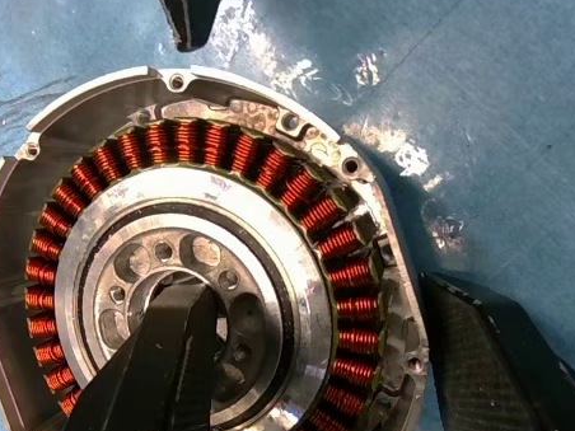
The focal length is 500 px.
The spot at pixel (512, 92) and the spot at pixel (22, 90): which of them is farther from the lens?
The spot at pixel (22, 90).
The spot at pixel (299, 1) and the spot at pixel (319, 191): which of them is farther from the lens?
The spot at pixel (299, 1).
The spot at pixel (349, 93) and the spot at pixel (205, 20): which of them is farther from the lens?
The spot at pixel (349, 93).
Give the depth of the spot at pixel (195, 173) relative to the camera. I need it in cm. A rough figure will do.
About 10 cm.
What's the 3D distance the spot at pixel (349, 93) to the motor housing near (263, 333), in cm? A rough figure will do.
About 6 cm.
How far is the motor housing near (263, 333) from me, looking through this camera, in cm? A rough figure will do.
About 10 cm.
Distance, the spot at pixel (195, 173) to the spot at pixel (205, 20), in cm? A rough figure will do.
About 3 cm.
